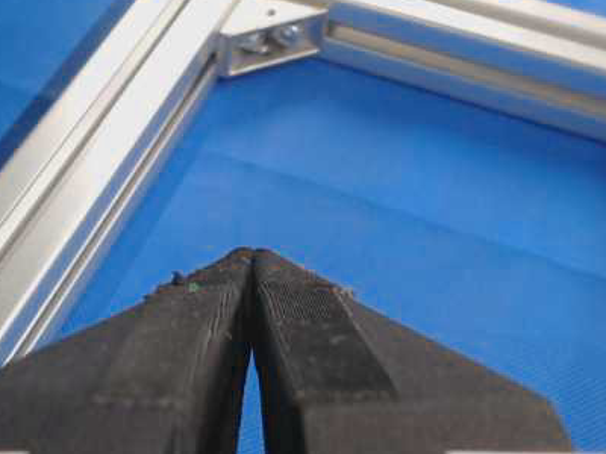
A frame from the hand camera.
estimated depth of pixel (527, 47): 318 mm.
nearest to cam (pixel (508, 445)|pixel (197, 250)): Pixel (508, 445).
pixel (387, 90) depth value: 343 mm.
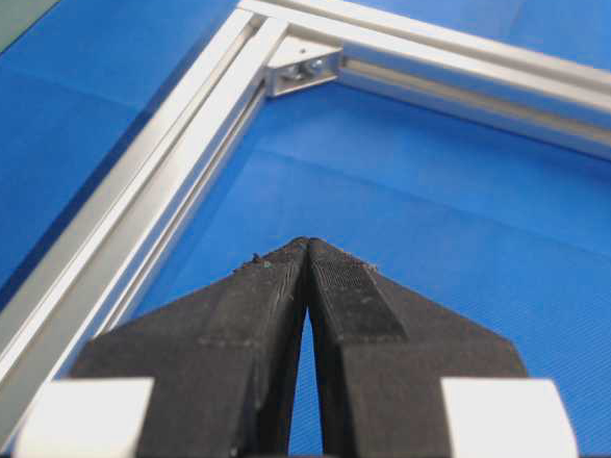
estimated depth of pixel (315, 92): 340 mm.
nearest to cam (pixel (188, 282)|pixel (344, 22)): Pixel (188, 282).
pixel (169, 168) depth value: 264 mm.
